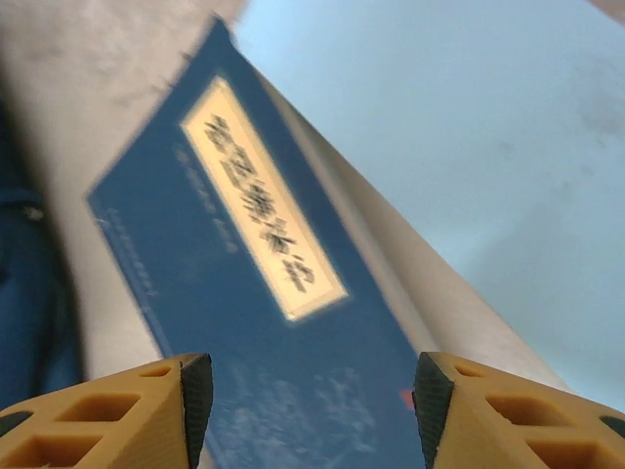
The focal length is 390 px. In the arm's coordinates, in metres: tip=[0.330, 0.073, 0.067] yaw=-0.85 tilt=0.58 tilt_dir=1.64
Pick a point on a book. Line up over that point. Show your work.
Book: pixel (235, 249)
Going straight down, the gripper lands at: (371, 318)
Gap right in the image ≈ -0.059 m
Gap up in the image ≈ 0.019 m
Image right, in the arm's axes = (cos(yaw), sin(yaw)) = (cos(-0.85), sin(-0.85)) = (0.660, -0.751)
Image up, in the arm's axes = (-sin(yaw), cos(yaw)) = (0.751, 0.660)
Move = gap right * image right + gap up * image up = -0.059 * (0.660, -0.751) + 0.019 * (0.751, 0.660) = (-0.025, 0.057) m
New position = tip + move = (0.330, 0.073) + (-0.025, 0.057) = (0.305, 0.130) m
Distance to move = sqrt((-0.025)^2 + 0.057^2) = 0.062 m
Lined up before moving (within 0.02 m)? 0.062 >= 0.02, so no
